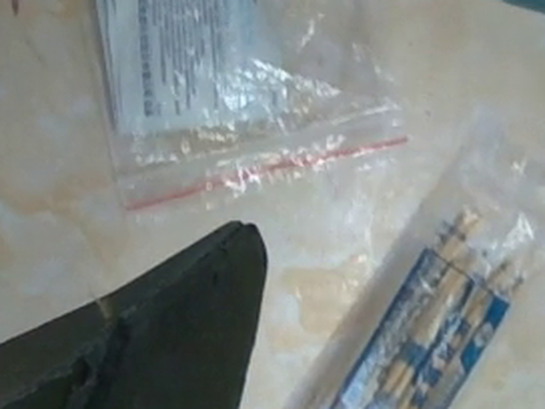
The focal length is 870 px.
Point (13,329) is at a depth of 10.9 inches.
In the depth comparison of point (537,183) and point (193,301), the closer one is point (193,301).
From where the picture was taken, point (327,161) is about 11.4 inches away.
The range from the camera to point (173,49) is 10.4 inches.
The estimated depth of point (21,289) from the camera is 10.8 inches.
